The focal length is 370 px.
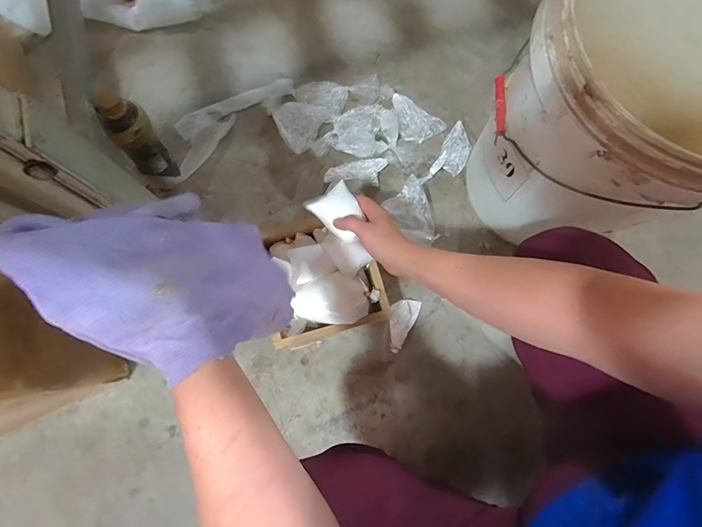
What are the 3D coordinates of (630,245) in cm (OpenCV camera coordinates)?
(51.1, -3.3, 68.1)

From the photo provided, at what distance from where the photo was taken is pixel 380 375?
629mm

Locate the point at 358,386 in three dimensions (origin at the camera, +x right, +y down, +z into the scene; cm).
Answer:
(1.3, 20.6, 62.7)

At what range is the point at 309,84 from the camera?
0.720 metres

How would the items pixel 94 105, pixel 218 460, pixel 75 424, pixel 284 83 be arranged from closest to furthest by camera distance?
1. pixel 218 460
2. pixel 94 105
3. pixel 75 424
4. pixel 284 83

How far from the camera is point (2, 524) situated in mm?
594

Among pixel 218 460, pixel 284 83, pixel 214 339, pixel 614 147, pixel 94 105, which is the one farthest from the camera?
pixel 284 83

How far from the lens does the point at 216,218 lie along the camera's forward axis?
659 millimetres

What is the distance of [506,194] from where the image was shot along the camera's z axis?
1.842 feet

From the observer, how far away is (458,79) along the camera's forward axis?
0.740 metres

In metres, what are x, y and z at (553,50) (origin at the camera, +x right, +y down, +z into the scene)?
(0.197, -0.207, 0.363)

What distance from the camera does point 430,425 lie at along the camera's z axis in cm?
61.5

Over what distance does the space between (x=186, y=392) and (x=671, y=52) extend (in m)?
0.701

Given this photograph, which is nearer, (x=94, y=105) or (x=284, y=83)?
(x=94, y=105)

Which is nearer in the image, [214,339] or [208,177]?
[214,339]

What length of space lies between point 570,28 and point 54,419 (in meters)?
0.896

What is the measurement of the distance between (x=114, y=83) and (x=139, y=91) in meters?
0.053

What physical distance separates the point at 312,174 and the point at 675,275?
689mm

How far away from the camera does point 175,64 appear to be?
2.385ft

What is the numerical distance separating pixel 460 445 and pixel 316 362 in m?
0.272

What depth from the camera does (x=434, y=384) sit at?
62.7 centimetres

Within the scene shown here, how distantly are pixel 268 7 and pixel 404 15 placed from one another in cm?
27.9

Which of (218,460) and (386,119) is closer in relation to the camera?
(218,460)
